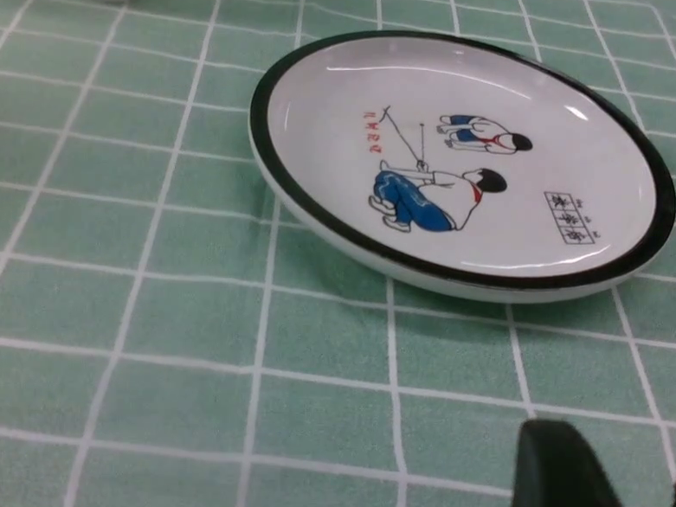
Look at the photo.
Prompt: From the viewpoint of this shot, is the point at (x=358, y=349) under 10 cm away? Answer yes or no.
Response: No

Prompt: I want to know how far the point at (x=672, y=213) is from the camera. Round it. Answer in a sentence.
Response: The image puts the point at (x=672, y=213) at a depth of 34 cm.

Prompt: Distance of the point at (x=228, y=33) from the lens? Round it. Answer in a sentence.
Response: The image puts the point at (x=228, y=33) at a depth of 44 cm.

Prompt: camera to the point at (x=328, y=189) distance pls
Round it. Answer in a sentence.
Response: The point at (x=328, y=189) appears at a camera distance of 34 cm.

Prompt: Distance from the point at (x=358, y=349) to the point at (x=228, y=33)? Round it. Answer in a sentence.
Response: The point at (x=228, y=33) and the point at (x=358, y=349) are 23 cm apart.

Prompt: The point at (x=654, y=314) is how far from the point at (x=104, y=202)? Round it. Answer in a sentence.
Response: The actual distance between the point at (x=104, y=202) and the point at (x=654, y=314) is close to 23 cm.

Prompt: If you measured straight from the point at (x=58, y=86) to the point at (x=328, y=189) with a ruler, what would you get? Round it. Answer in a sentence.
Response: The segment joining the point at (x=58, y=86) and the point at (x=328, y=189) has a length of 14 cm.

